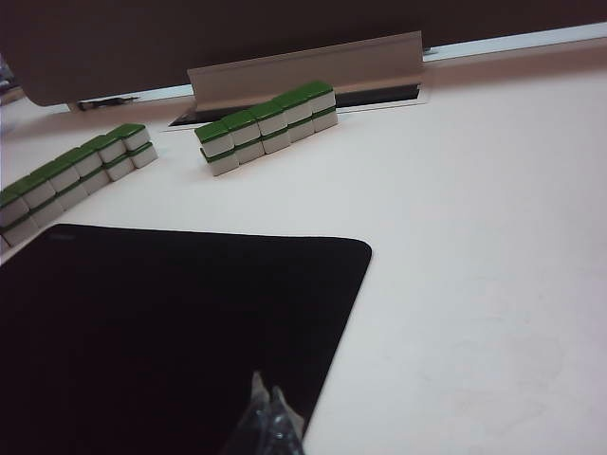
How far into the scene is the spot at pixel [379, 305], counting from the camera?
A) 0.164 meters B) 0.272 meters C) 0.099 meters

B) 0.272 meters

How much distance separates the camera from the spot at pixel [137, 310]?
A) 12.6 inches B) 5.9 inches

A) 12.6 inches

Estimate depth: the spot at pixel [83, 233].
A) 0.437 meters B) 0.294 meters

A) 0.437 meters

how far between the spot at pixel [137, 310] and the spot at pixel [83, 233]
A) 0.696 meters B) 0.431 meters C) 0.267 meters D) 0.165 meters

D) 0.165 meters

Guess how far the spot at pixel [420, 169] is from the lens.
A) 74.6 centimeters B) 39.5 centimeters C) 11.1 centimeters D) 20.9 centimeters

B) 39.5 centimeters

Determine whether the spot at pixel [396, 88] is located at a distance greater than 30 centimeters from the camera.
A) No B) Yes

B) Yes

